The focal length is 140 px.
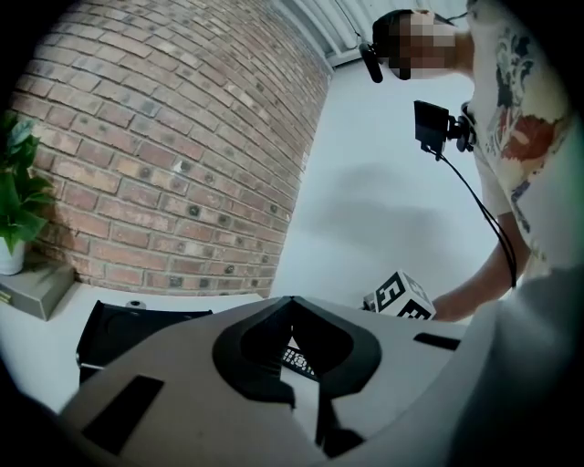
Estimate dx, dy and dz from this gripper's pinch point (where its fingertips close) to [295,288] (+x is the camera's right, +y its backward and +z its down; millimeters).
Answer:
(15, -511, 221)

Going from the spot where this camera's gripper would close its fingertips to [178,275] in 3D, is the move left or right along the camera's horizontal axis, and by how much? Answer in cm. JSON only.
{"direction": "left", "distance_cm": 36.9}

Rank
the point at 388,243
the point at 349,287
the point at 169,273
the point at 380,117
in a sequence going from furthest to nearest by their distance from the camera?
the point at 380,117 > the point at 349,287 > the point at 388,243 > the point at 169,273

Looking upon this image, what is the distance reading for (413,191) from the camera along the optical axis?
40.2 cm

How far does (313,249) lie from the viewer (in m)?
0.61

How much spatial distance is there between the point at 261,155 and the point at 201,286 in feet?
1.83

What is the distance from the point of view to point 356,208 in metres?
0.54

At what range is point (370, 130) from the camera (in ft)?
1.82

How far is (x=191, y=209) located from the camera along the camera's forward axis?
37.2cm

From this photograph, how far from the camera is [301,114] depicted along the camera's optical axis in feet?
2.11

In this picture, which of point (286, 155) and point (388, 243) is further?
point (286, 155)

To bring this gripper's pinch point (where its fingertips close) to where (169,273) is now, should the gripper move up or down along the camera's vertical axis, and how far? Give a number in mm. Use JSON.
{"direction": "down", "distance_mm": 80}

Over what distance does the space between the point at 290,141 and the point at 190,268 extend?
27.64 inches

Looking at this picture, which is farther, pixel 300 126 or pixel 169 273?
pixel 300 126

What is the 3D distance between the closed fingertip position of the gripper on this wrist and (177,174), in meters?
0.45

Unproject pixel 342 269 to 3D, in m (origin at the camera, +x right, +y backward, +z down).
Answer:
(0.210, -0.522, 0.157)

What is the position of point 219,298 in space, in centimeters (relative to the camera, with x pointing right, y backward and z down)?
(-26.8, -45.9, 26.0)

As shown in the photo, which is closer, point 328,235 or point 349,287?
point 349,287

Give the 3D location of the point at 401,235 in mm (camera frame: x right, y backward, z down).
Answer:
(391, -411, 19)

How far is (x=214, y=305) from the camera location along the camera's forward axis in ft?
1.34

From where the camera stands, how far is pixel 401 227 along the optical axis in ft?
1.36

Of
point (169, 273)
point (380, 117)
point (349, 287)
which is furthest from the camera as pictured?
point (380, 117)

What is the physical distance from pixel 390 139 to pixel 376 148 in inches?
3.28

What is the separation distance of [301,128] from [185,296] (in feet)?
3.10

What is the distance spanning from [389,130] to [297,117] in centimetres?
47.6

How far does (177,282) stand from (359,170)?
33.06 inches

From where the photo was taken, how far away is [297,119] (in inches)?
24.63
